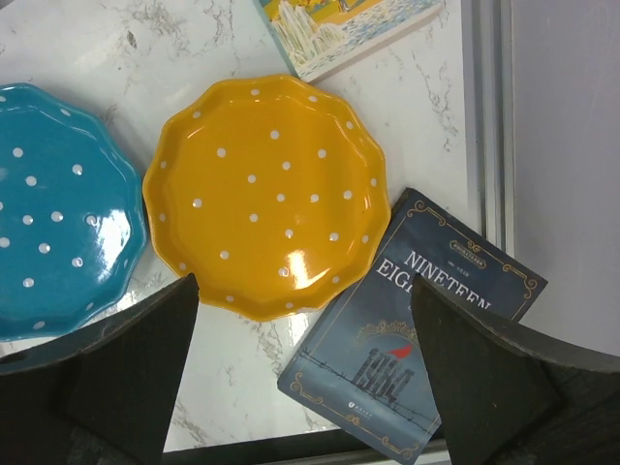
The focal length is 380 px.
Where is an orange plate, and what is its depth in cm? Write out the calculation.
Location: (267, 195)
Opposite edges: (171, 269), (361, 124)
Span in the image = √((361 - 171)² + (269 - 124)²) = 239 px
Real span ≈ 19.1 cm
Depth = focal length × real span / span in the image = 380 × 19.1 / 239 = 30.4 cm
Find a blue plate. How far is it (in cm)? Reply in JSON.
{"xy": [53, 213], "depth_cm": 30.0}
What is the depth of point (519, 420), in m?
0.074
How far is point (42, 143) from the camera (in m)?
0.292
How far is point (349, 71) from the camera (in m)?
0.319
